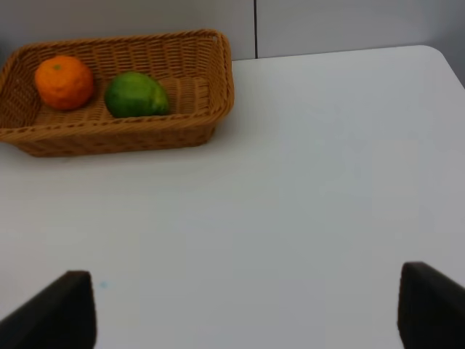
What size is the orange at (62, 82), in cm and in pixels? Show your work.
Physical size ≈ 7.2 cm
Edge pixels: (38, 92), (90, 72)
Size in the image = sqrt((90 - 38)^2 + (92 - 72)^2) = 56 px
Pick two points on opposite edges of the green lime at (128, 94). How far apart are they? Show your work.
Physical size ≈ 7.5 cm
Edge pixels: (105, 96), (166, 92)
Size in the image = sqrt((166 - 105)^2 + (96 - 92)^2) = 61 px
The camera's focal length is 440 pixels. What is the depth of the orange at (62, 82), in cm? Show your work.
Distance = focal length * physical size / size in the image = 440 * 7.2 / 56 = 56.6 cm
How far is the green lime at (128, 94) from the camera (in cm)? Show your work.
Distance = focal length * physical size / size in the image = 440 * 7.5 / 61 = 54.1 cm
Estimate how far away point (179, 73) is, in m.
0.660
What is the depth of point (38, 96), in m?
0.633
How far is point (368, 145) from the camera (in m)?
0.544
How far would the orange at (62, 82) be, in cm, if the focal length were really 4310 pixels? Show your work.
Distance = focal length * physical size / size in the image = 4310 * 7.2 / 56 = 554.1 cm
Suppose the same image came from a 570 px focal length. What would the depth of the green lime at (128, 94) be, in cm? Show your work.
Distance = focal length * physical size / size in the image = 570 * 7.5 / 61 = 70.1 cm
